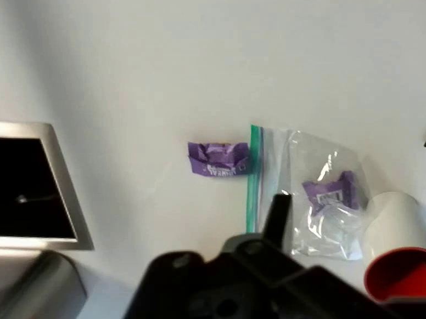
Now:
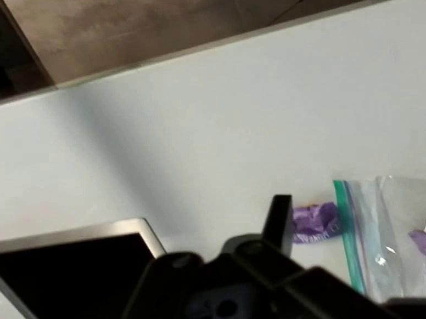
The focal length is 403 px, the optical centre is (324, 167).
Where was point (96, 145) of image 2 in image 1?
[17, 39]
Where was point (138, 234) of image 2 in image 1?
[38, 140]
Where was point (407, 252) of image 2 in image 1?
[298, 198]
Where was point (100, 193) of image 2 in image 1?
[6, 89]
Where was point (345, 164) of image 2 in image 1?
[262, 113]
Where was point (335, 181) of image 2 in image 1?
[253, 126]
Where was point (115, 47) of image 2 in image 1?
out of view
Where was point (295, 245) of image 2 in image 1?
[202, 177]
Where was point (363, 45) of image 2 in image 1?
[304, 17]
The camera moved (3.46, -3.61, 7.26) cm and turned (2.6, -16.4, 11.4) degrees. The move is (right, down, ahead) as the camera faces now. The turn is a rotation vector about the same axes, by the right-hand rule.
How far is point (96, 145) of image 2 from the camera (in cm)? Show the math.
Same point in image 1: (17, 39)
Lens distortion: small
Without the rotation = (17, 39) rotated by (-2.6, 16.4, -11.4) degrees = (158, 119)
Shift in x = 158 − 96 = 62 px
Pixels from centre = 158 − 324 = -166 px
Depth = (focal length × move right − pixels from centre × move ahead) ÷ shift = (403 × 3.46 − (-166) × 7.26) ÷ 62 = (1394.38 − (-1205.16)) ÷ 62 = 2599.54 ÷ 62 = 41.9 cm
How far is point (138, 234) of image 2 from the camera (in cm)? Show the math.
Same point in image 1: (38, 140)
Lens distortion: small
Without the rotation = (38, 140) rotated by (-2.6, 16.4, -11.4) degrees = (187, 200)
Shift in x = 187 − 138 = 49 px
Pixels from centre = 187 − 324 = -137 px
Depth = (focal length × move right − pixels from centre × move ahead) ÷ shift = (403 × 3.46 − (-137) × 7.26) ÷ 49 = (1394.38 − (-994.62)) ÷ 49 = 2389 ÷ 49 = 48.8 cm
